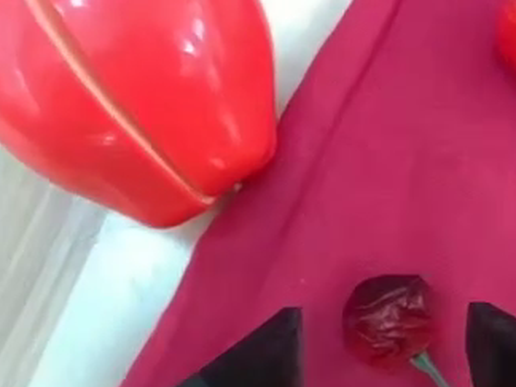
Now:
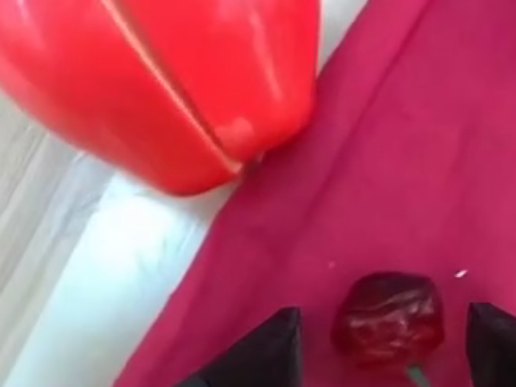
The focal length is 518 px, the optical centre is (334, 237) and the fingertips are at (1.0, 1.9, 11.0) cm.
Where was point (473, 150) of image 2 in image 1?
[430, 168]
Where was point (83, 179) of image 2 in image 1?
[83, 217]
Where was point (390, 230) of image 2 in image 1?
[358, 242]
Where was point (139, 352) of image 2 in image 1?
[138, 362]
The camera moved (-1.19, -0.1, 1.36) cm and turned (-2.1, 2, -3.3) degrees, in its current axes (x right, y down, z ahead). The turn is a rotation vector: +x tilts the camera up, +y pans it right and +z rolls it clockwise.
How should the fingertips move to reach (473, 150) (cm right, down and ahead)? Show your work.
Same point in image 1: (430, 168)
Lens distortion: small
Without the rotation = (430, 168) rotated by (2.1, -2, 3.3) degrees = (416, 154)
Disparity in x = 416 - 473 = -57 px
Pixels from centre = 416 - 334 = 82 px
Depth = (focal length * move right - pixels from centre * move ahead) / disparity = (518 * (-1.19) - 82 * 1.36) / (-57) = (-616.42 - 111.52) / (-57) = -727.94 / (-57) = 12.8 cm
Right of the camera = (x - centre x) * depth / focal length = (473 - 334) * 12.8 / 518 = 3.4 cm
Down from the camera = (y - centre y) * depth / focal length = (150 - 237) * 12.8 / 518 = -2.1 cm
Offset = (right, down, depth) - fingertips = (3.4, -2.1, 12.8) - (1.0, 1.9, 11.0) = (2.4, -4.0, 1.8) cm
Is that point where the fingertips would close? no
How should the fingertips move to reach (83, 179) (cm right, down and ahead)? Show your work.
Same point in image 1: (83, 217)
Lens distortion: small
Without the rotation = (83, 217) rotated by (2.1, -2, 3.3) degrees = (62, 182)
Disparity in x = 62 - 83 = -21 px
Pixels from centre = 62 - 334 = -272 px
Depth = (focal length * move right - pixels from centre * move ahead) / disparity = (518 * (-1.19) - (-272) * 1.36) / (-21) = (-616.42 - (-369.92)) / (-21) = -246.5 / (-21) = 11.7 cm
Right of the camera = (x - centre x) * depth / focal length = (83 - 334) * 11.7 / 518 = -5.7 cm
Down from the camera = (y - centre y) * depth / focal length = (179 - 237) * 11.7 / 518 = -1.3 cm
Offset = (right, down, depth) - fingertips = (-5.7, -1.3, 11.7) - (1.0, 1.9, 11.0) = (-6.7, -3.2, 0.7) cm
Is that point where the fingertips would close? no
